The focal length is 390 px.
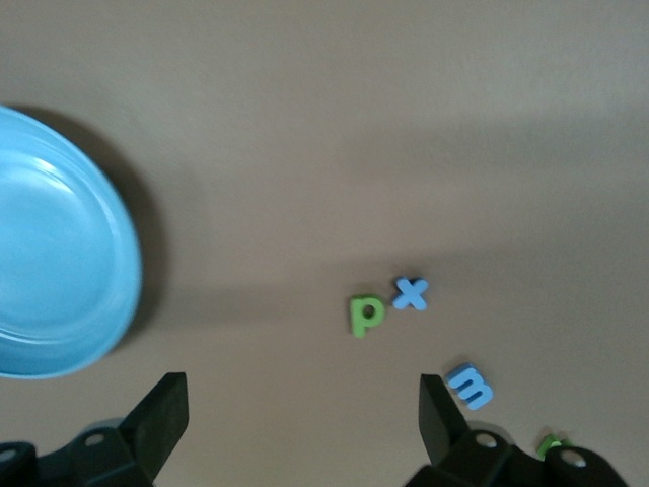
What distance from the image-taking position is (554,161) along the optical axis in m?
0.273

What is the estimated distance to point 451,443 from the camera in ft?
0.370

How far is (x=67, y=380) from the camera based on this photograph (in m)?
0.327

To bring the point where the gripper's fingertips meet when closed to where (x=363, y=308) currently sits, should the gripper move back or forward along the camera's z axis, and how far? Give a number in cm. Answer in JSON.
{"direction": "forward", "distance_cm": 13.9}

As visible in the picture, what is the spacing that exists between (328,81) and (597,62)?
0.581 ft

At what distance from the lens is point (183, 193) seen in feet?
0.925

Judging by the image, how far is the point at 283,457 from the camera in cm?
34.6

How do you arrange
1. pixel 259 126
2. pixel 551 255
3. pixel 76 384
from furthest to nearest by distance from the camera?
pixel 76 384, pixel 551 255, pixel 259 126

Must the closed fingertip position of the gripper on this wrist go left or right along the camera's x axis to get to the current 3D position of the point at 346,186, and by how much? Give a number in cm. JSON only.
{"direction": "right", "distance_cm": 2.4}

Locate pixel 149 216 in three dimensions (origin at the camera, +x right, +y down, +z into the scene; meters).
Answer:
(-0.130, -0.023, 0.287)

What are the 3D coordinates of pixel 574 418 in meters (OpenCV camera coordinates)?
(0.211, 0.146, 0.333)

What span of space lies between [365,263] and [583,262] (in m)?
0.164

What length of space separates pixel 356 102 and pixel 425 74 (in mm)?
49

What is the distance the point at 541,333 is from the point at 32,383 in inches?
16.55

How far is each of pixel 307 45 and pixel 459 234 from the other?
0.168 meters

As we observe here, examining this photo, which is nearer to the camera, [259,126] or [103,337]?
[259,126]

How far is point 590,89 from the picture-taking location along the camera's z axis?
260mm

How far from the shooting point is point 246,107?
266mm

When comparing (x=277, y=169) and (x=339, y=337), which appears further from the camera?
(x=339, y=337)

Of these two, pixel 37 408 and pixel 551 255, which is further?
pixel 37 408

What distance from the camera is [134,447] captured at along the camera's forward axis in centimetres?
11.2

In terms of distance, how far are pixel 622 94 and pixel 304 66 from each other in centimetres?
21.3

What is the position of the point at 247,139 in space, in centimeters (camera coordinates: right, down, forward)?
(-5.5, -7.5, 27.1)

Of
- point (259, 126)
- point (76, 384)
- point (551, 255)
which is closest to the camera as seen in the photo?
point (259, 126)

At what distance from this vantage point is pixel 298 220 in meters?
0.287

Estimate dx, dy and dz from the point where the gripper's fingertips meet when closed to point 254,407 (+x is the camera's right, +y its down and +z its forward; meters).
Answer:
(-0.052, 0.073, 0.167)

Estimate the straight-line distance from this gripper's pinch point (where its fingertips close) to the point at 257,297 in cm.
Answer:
14.9
